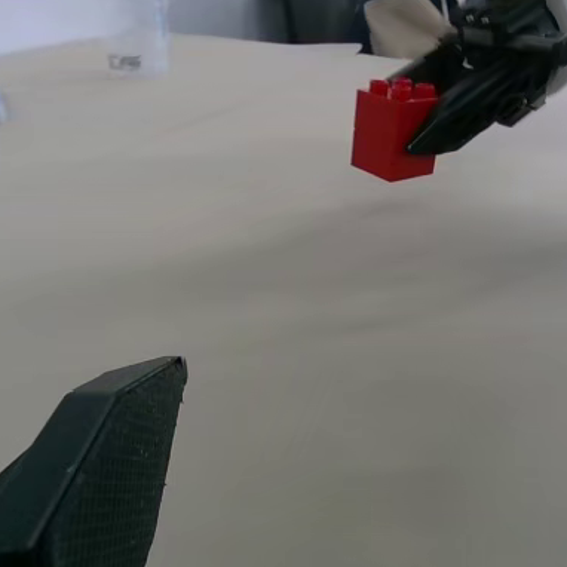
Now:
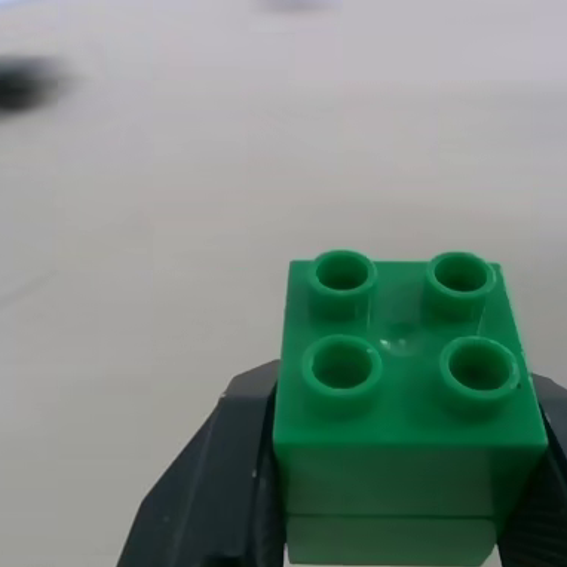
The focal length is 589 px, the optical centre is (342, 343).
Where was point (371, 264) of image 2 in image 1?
moved
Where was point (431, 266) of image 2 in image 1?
moved
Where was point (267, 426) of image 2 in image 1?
on the gripper
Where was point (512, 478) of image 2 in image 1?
on the gripper
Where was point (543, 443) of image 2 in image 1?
on the gripper
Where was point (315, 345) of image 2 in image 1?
moved
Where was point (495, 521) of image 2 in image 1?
on the gripper
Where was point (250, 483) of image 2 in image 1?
on the gripper
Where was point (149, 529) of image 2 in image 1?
on the gripper
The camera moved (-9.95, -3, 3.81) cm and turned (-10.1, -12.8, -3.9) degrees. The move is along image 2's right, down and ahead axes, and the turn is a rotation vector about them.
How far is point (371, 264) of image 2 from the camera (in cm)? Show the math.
Match in image 1: it moved, so can't triangulate
Depth ≈ 8.0 cm
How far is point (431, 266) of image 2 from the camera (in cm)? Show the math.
Match in image 1: it moved, so can't triangulate
Depth ≈ 8.0 cm
